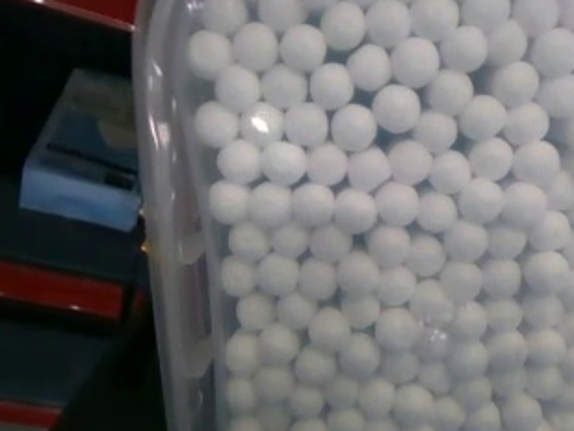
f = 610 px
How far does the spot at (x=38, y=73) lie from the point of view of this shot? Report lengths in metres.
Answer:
Depth: 0.754 metres.
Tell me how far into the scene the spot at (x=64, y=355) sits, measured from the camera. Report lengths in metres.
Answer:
Roughly 0.990 metres from the viewpoint.
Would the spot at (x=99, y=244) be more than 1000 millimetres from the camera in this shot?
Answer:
no
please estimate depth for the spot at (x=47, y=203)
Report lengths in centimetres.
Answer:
67.4 centimetres, roughly.
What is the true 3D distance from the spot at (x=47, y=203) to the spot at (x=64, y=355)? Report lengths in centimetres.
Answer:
About 40.0 centimetres.
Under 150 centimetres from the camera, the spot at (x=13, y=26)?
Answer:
yes
